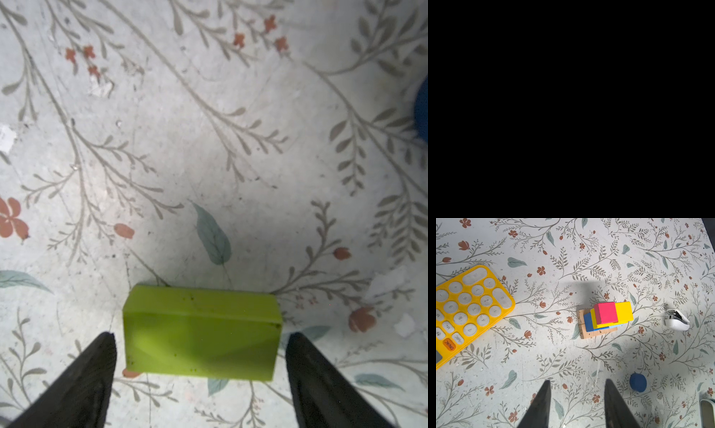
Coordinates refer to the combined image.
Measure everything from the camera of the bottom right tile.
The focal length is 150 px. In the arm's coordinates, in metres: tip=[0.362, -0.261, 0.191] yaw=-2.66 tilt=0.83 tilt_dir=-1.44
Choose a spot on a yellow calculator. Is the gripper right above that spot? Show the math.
Yellow calculator: at (445, 317)
Going straight down, the gripper lands at: (538, 366)
Error right in the picture ≈ -0.130 m
Error up in the picture ≈ 0.064 m
Picture right, in the arm's axes = (cos(yaw), sin(yaw)) = (cos(-2.66), sin(-2.66)) = (-0.886, -0.463)
Picture up, in the arm's axes = (-sin(yaw), cos(yaw)) = (0.463, -0.886)
Move = error right × picture right + error up × picture up = -0.130 × (-0.886, -0.463) + 0.064 × (0.463, -0.886) = (0.145, 0.003) m
New position = tip + move = (0.362, -0.261) + (0.145, 0.003) = (0.507, -0.258) m
Distance to move = √(0.145² + 0.003²) = 0.145 m
Lined up (within 0.02 m)? 0.145 ≥ 0.02, so no
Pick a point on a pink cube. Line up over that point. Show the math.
Pink cube: at (606, 313)
Going straight down, the gripper lands at: (538, 366)
Error right in the picture ≈ 0.085 m
Error up in the picture ≈ 0.073 m
Picture right, in the arm's axes = (cos(yaw), sin(yaw)) = (cos(-2.66), sin(-2.66)) = (-0.886, -0.463)
Picture up, in the arm's axes = (-sin(yaw), cos(yaw)) = (0.463, -0.886)
Move = error right × picture right + error up × picture up = 0.085 × (-0.886, -0.463) + 0.073 × (0.463, -0.886) = (-0.042, -0.104) m
New position = tip + move = (0.362, -0.261) + (-0.042, -0.104) = (0.320, -0.365) m
Distance to move = √((-0.042)² + (-0.104)²) = 0.112 m
Lined up before moving (within 0.02 m)? 0.112 ≥ 0.02, so no
